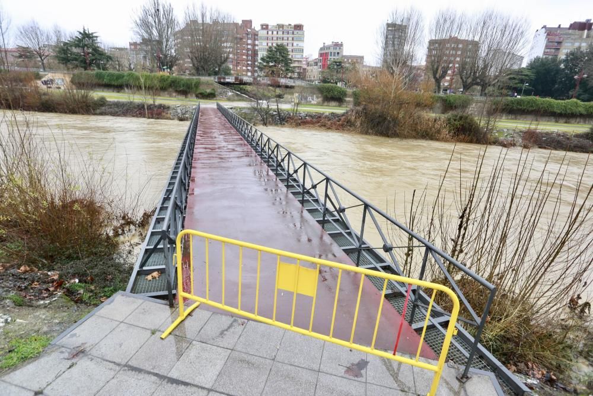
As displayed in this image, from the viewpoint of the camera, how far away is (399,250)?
6715 mm

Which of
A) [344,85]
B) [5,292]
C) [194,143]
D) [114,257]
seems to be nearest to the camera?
[5,292]

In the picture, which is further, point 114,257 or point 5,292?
point 114,257

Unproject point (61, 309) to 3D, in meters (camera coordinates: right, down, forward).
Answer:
(-2.43, 1.15, 3.20)

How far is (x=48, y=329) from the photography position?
2.74m

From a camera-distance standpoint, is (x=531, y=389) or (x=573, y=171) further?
(x=573, y=171)

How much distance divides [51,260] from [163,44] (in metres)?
55.3

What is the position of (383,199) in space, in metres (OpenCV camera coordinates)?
(3.09, 0.06, 11.03)

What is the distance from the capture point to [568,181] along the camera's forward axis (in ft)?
50.0

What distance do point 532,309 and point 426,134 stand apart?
24814mm

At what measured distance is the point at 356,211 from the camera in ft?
31.2

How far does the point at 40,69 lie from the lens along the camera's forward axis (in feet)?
145

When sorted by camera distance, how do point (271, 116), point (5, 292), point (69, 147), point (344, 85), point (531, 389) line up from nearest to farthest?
point (531, 389) < point (5, 292) < point (69, 147) < point (271, 116) < point (344, 85)

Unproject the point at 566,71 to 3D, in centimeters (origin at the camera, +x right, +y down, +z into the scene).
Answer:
(3779, -1771, 4344)

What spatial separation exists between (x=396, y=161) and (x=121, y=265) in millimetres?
15941

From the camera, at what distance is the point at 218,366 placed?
236 cm

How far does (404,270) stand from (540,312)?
76.2 inches

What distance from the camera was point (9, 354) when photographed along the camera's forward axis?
2359mm

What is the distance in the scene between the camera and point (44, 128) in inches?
799

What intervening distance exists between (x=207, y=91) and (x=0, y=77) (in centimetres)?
3870

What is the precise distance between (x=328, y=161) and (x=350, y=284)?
1346 centimetres

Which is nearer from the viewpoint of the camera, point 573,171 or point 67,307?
point 67,307

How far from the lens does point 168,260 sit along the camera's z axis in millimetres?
2893
